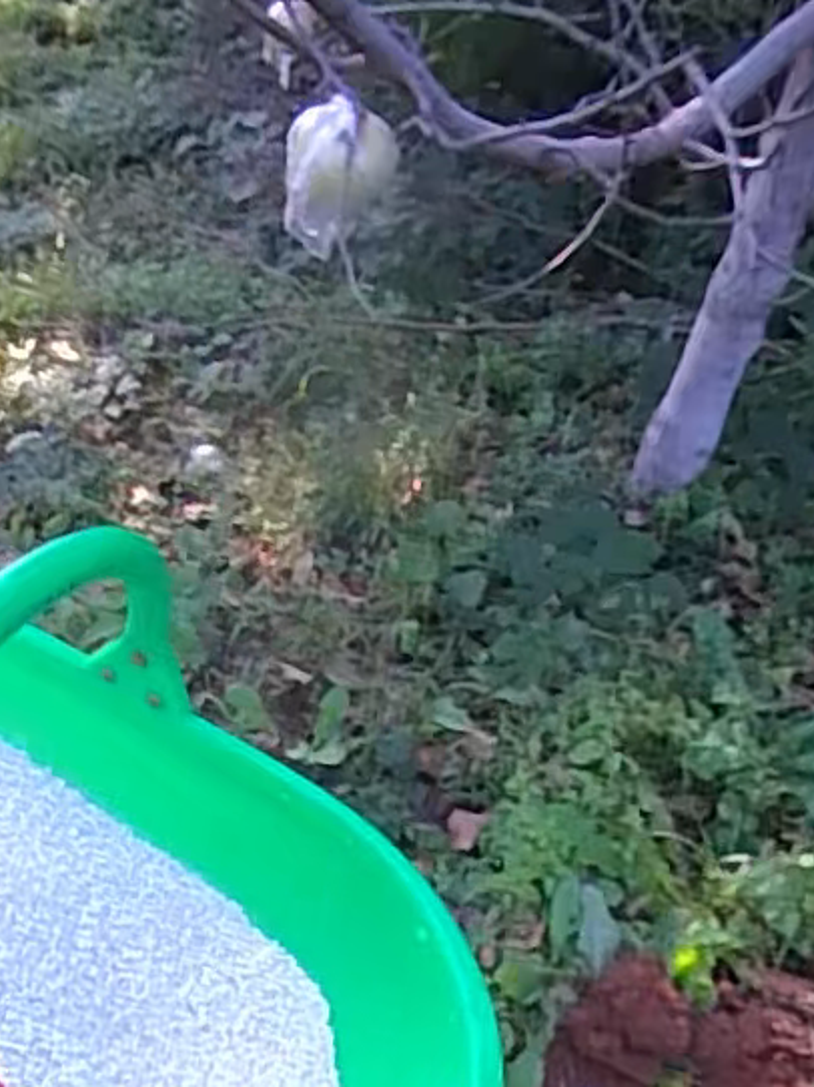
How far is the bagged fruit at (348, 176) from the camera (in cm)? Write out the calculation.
Opposite edges: (387, 122), (286, 231)
Physical size ~ 11.6 cm
Size in pixels = sqrt((387 - 286)**2 + (231 - 122)**2) = 149 px
Focal length ~ 1160 px
Depth = focal length * physical size / size in pixels = 1160 * 11.6 / 149 = 90.3 cm
